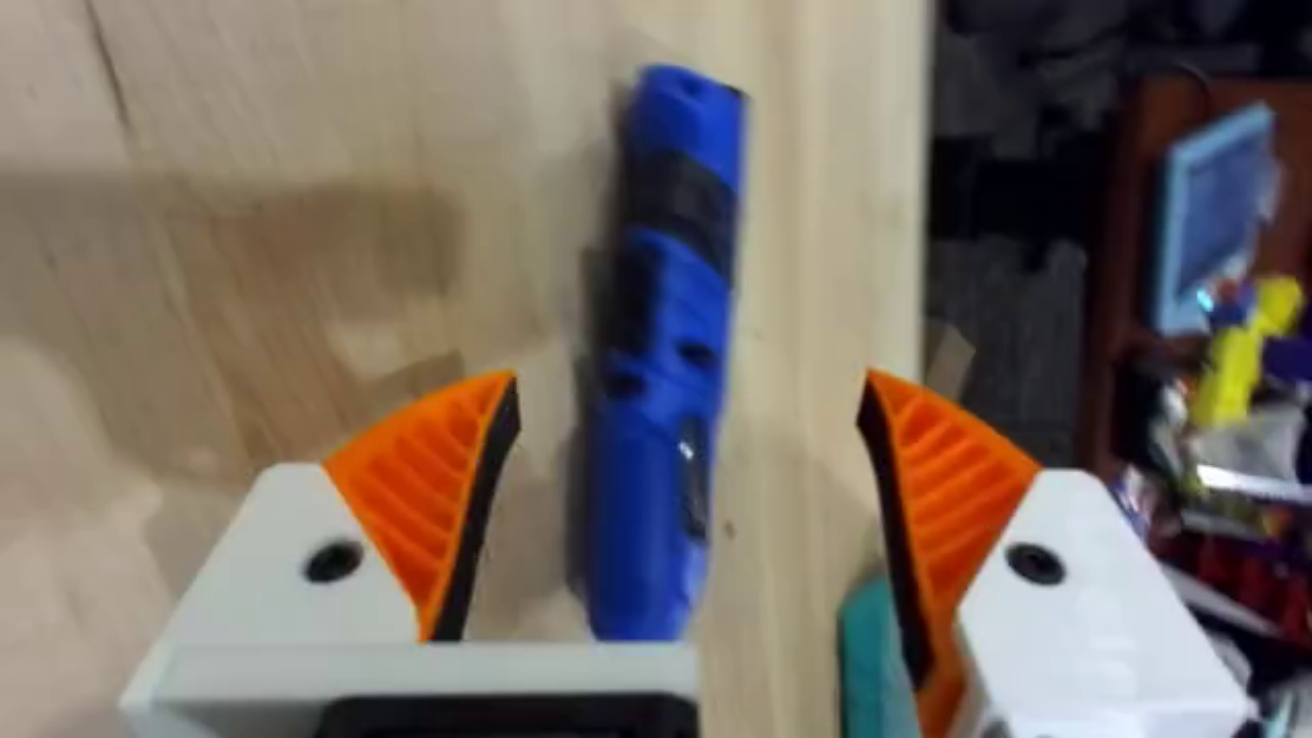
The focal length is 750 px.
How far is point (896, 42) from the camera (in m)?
0.270
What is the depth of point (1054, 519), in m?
0.137
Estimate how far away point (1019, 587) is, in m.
0.123
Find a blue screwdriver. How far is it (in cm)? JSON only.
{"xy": [667, 370], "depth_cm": 19.9}
